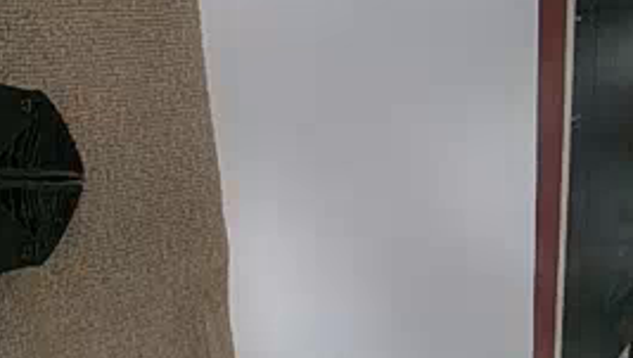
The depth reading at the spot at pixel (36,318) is 18 cm.
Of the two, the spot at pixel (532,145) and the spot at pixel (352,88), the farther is the spot at pixel (532,145).
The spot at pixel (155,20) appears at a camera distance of 20 cm.
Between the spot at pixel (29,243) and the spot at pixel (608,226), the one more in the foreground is the spot at pixel (29,243).
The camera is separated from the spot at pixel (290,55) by 26 cm.
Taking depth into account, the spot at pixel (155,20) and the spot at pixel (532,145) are 38 cm apart.
